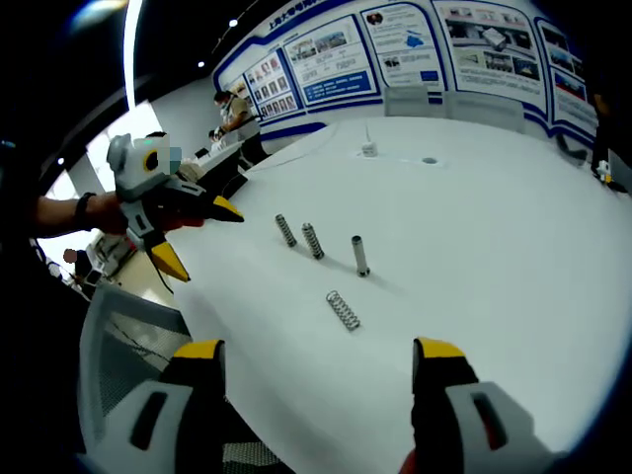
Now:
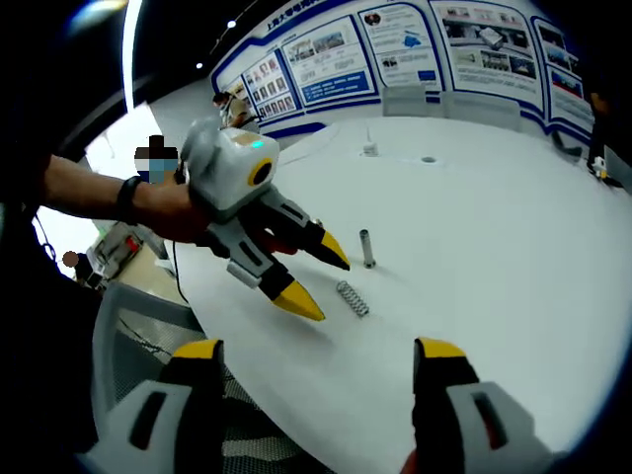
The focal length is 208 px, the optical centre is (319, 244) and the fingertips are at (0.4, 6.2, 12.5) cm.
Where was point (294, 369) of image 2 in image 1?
[287, 380]
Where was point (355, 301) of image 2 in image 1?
[345, 314]
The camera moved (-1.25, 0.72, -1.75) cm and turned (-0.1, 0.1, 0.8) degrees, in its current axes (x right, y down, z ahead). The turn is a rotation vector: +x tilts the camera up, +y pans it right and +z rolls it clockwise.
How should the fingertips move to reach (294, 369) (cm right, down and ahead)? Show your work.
Same point in image 1: (287, 380)
Lens distortion: too large to triangulate
Depth ≈ 19.8 cm
Right of the camera ≈ -2.8 cm
Down from the camera ≈ 13.8 cm
Offset = (right, down, depth) - fingertips = (-2.8, 13.8, 19.8) - (0.4, 6.2, 12.5) = (-3.2, 7.6, 7.3) cm
Between the fingers? no
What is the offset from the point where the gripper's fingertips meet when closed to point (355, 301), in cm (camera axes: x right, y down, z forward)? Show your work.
Same point in image 1: (345, 314)
Lens distortion: small
Without the rotation = (345, 314) rotated by (0.1, -0.1, -0.8) degrees = (346, 313)
Parallax in y = 313 - 301 = 12 px
Pixels from centre = 313 - 244 = 69 px
Depth = (focal length · move down - pixels from centre · move ahead) / parallax = (208 · 0.72 - 69 · (-1.75)) / 12 = (149.76 - (-120.75)) / 12 = 270.51 / 12 = 22.5 cm
Right of the camera ≈ 3.9 cm
Down from the camera ≈ 6.4 cm
Offset = (right, down, depth) - fingertips = (3.9, 6.4, 22.5) - (0.4, 6.2, 12.5) = (3.5, 0.2, 10.0) cm
Between the fingers? no
